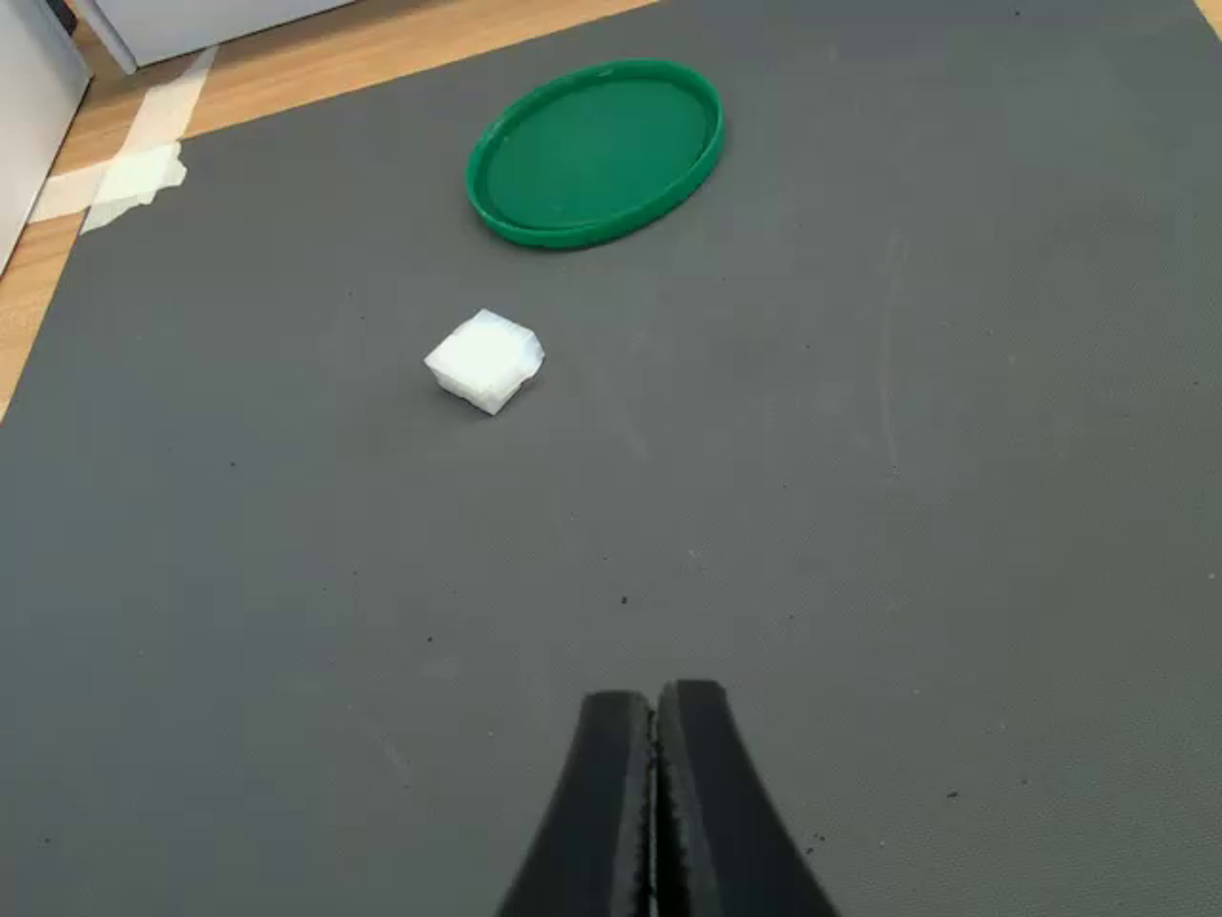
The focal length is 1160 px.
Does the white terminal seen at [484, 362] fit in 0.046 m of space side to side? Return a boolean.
True
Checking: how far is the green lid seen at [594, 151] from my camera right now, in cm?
Around 37.6 cm
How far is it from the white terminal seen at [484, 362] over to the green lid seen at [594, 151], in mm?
Around 98 mm
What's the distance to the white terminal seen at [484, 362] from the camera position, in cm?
Around 31.7 cm
